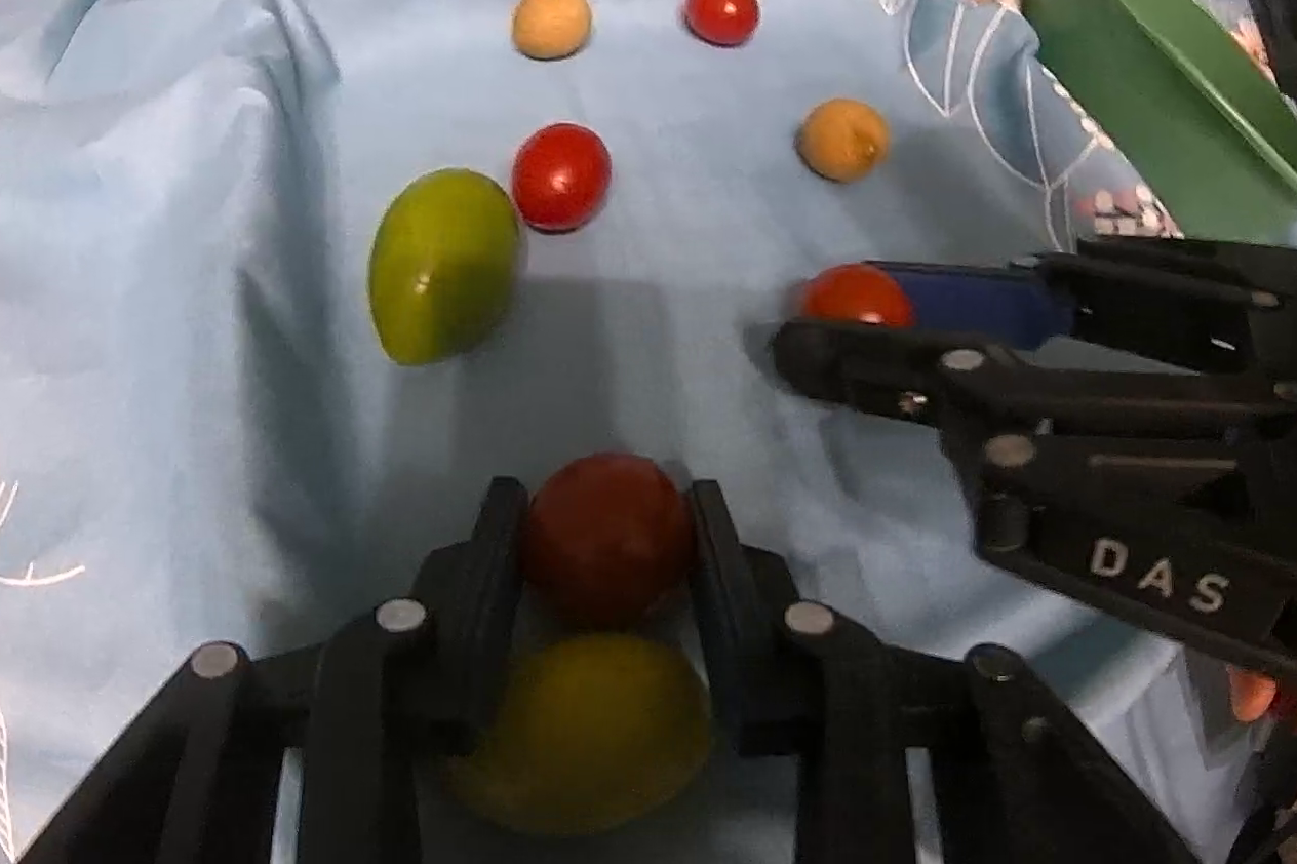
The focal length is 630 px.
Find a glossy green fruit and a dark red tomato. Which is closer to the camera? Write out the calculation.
Glossy green fruit: at (441, 264), depth ≈ 12.4 cm
Dark red tomato: at (605, 536), depth ≈ 9.9 cm
Compare the depths: 9.9 < 12.4
Closer to the camera: dark red tomato
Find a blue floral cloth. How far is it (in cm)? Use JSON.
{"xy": [149, 132], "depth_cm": 13.6}
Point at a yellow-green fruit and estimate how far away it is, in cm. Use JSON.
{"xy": [585, 734], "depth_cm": 8.0}
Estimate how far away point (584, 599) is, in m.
0.098
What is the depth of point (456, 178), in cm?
13.3
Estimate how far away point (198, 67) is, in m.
0.139
